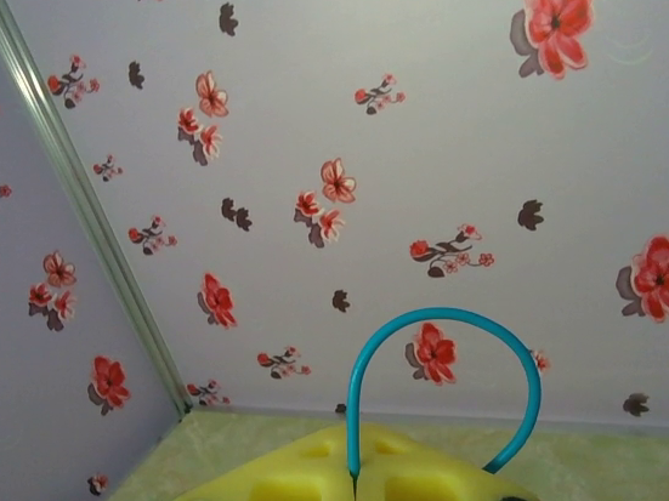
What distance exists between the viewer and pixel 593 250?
1.979ft

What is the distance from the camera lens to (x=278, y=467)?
7.3 centimetres

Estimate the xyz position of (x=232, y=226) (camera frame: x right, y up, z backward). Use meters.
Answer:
(-0.178, 0.042, -0.831)

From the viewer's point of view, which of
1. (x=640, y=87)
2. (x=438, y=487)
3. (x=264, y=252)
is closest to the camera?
(x=438, y=487)

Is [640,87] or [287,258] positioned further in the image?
[287,258]

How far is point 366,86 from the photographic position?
2.113ft

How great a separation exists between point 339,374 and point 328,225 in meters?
0.288

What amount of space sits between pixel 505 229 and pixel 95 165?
29.32 inches

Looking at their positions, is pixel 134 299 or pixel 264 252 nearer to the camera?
pixel 264 252

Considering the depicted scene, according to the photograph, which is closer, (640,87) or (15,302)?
(640,87)

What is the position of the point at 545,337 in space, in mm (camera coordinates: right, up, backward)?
(307, -127, -674)

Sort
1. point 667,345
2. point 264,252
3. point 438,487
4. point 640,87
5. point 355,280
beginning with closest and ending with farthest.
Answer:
point 438,487, point 640,87, point 667,345, point 355,280, point 264,252

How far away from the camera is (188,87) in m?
0.756

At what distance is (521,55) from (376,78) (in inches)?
7.15

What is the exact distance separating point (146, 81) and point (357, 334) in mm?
546

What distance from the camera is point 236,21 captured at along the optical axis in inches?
26.83

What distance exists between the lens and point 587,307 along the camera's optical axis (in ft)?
2.077

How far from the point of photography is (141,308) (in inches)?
39.15

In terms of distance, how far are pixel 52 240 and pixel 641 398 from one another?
1003 millimetres

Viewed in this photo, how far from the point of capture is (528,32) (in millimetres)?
542

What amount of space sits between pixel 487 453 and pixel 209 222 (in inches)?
23.28

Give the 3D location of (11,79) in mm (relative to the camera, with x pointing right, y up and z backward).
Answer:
(-562, 298, -836)

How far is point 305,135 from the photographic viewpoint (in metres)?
0.708
